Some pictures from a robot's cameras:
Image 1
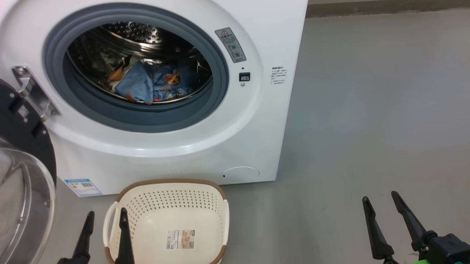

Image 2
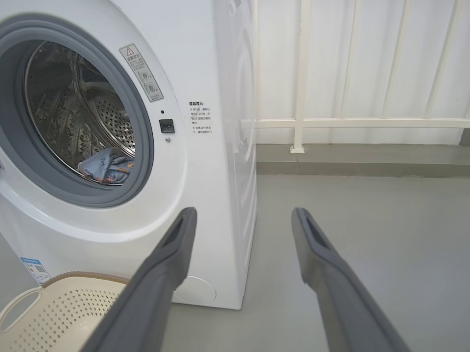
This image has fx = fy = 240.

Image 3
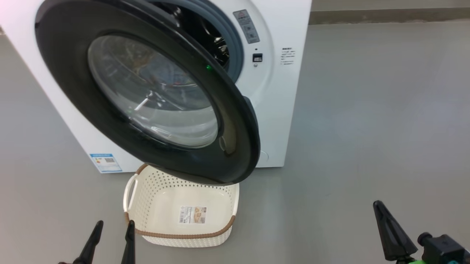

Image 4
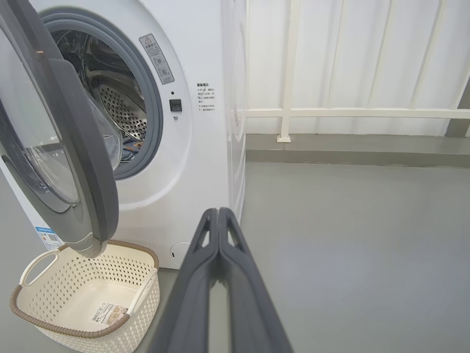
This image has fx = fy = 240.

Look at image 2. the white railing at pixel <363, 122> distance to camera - 105.7cm
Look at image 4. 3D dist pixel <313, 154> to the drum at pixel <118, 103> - 87.6cm
